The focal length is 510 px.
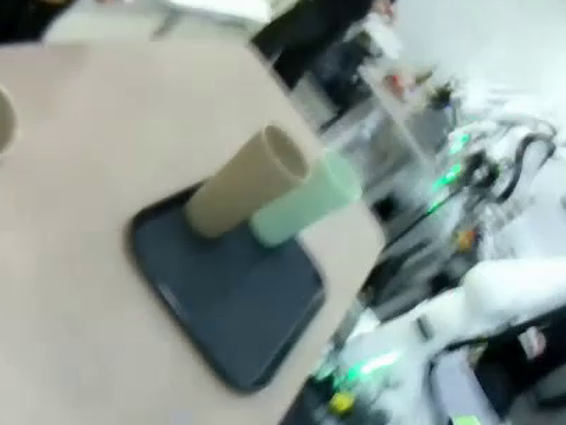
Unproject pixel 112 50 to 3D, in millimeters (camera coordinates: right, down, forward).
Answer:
(-270, -262, 757)

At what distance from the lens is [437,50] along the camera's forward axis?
5.168 m

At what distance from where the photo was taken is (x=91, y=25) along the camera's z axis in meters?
2.345

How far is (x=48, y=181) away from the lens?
1.704ft

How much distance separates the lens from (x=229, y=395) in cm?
55.7

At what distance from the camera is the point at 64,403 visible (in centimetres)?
39.6

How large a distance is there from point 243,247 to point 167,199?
15.0 centimetres

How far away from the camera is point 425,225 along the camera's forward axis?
8.042 ft

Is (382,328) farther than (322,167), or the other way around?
(382,328)

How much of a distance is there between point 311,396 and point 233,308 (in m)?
0.334

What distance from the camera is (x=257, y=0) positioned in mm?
1550

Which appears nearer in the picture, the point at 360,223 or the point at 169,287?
the point at 169,287

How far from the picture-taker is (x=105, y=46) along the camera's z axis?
2.450ft

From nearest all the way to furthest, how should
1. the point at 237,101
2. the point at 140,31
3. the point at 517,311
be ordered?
the point at 517,311
the point at 237,101
the point at 140,31

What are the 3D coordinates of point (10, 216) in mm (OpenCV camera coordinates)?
(-271, -1, 458)

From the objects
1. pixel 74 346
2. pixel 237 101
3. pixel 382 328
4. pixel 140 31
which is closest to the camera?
pixel 74 346

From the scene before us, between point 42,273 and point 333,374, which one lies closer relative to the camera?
point 42,273

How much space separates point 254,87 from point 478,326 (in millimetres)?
694

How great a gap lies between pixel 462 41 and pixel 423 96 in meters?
2.778

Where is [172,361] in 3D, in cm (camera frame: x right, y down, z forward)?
(-11.9, 15.8, 52.0)

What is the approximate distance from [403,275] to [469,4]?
3597 millimetres

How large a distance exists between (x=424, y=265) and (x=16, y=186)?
2447mm

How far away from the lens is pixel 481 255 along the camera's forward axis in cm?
245.8
